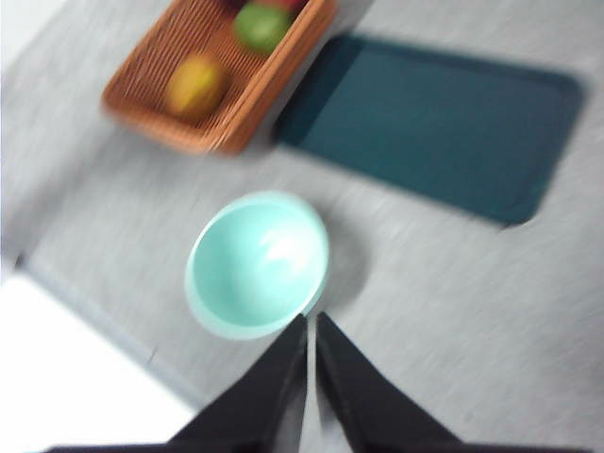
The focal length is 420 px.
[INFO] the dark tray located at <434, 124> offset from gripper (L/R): right 11.8 centimeters
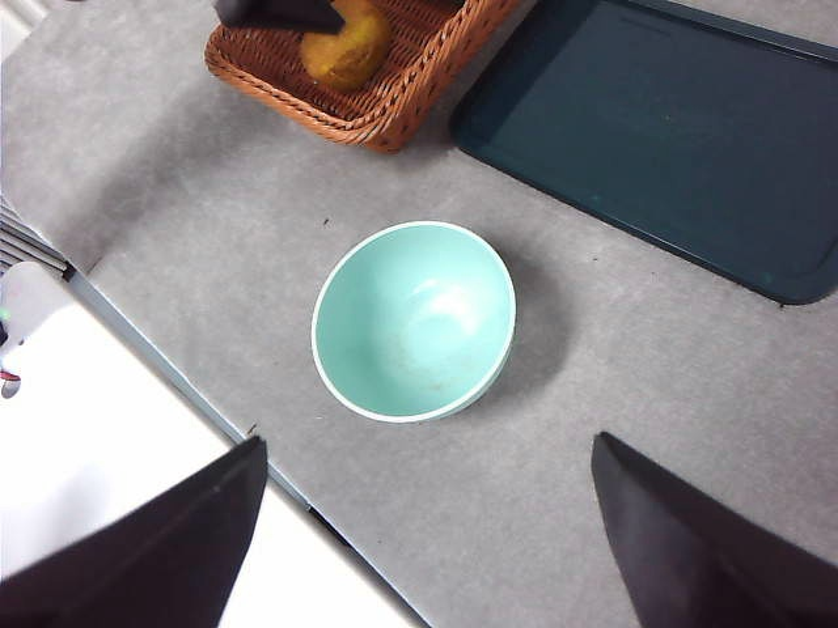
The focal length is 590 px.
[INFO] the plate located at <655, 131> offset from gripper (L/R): right 14.5 centimeters
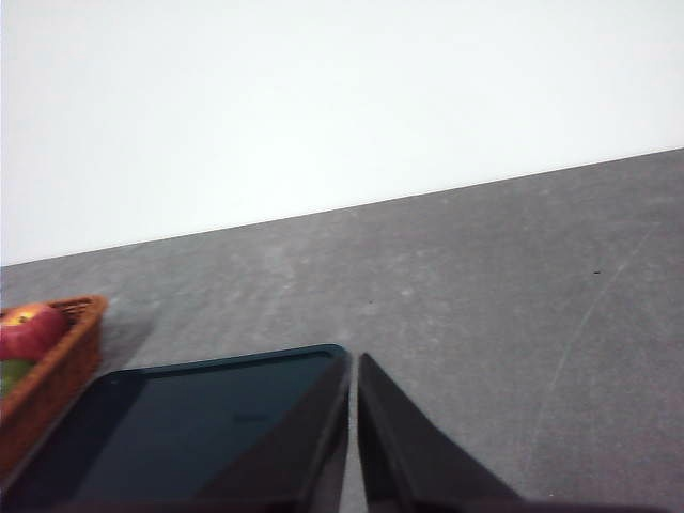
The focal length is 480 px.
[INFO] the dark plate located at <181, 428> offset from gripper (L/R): left 14.2 centimeters
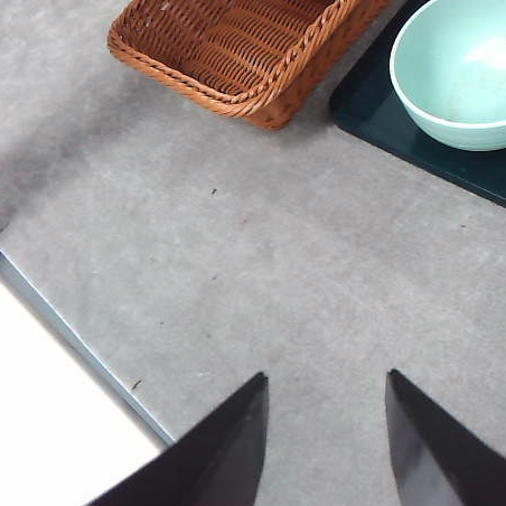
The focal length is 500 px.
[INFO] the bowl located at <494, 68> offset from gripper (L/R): right 12.2 centimeters
